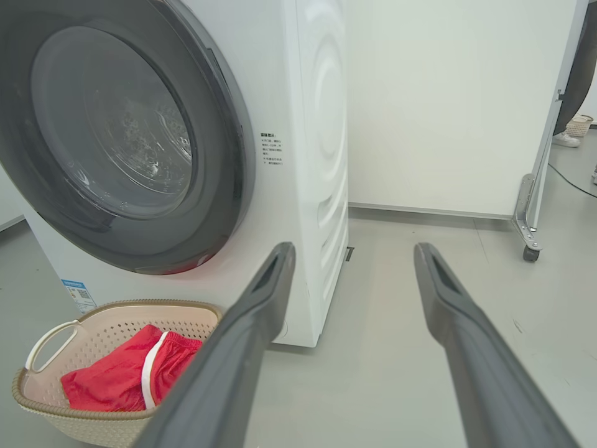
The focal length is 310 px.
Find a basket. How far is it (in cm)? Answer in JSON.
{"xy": [111, 324], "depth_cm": 57.2}
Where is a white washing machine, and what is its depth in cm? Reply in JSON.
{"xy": [161, 103], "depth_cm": 42.7}
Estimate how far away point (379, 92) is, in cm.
86.9
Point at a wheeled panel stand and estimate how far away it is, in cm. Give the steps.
Position in the image: (532, 249)
Opposite edges: (522, 180), (529, 261)
Apparent size = √((529 - 522)² + (261 - 180)²) = 81 px
Actual size ≈ 24.5 cm
Depth = focal length · actual size / apparent size = 310 · 24.5 / 81 = 93.8 cm
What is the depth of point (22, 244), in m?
1.047
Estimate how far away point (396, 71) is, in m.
0.829
